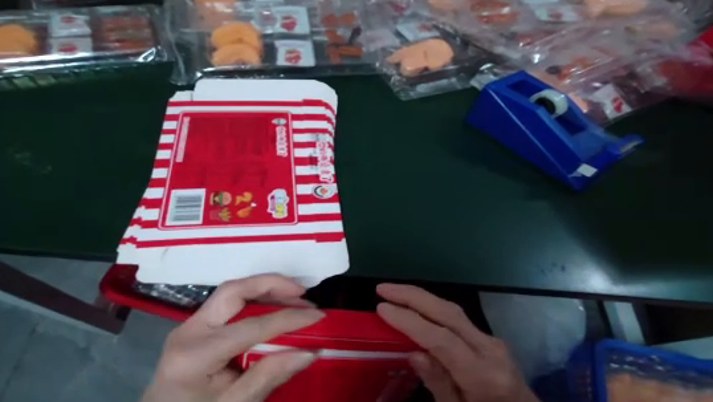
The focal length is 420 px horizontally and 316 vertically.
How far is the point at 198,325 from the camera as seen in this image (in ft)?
0.756

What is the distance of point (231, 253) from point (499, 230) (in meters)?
0.219

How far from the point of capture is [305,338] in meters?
0.230

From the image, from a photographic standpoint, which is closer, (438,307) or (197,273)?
(438,307)

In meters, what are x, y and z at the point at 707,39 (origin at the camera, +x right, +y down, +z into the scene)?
(0.444, -0.270, 0.526)

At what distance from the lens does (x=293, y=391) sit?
0.852 feet

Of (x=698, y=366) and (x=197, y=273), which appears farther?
(x=698, y=366)

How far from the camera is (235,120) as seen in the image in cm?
39.5

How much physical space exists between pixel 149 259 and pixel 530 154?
1.156 ft

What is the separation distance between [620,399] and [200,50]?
99.4 cm

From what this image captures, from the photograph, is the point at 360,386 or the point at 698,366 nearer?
the point at 360,386

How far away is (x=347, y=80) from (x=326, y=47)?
0.181 feet

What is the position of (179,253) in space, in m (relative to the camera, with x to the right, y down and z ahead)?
(-0.127, 0.050, 0.304)

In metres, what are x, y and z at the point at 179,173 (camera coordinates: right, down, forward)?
(-0.147, -0.031, 0.348)

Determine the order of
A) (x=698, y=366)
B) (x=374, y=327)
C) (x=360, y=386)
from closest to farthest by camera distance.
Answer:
(x=374, y=327) < (x=360, y=386) < (x=698, y=366)

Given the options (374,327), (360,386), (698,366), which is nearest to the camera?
(374,327)

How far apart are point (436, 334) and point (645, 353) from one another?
2.602 ft

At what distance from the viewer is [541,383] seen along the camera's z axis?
88.4 cm

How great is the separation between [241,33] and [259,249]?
33.8 centimetres

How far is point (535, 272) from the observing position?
340 millimetres

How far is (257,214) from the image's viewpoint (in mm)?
331

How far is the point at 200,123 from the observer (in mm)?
387

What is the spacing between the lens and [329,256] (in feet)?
1.016
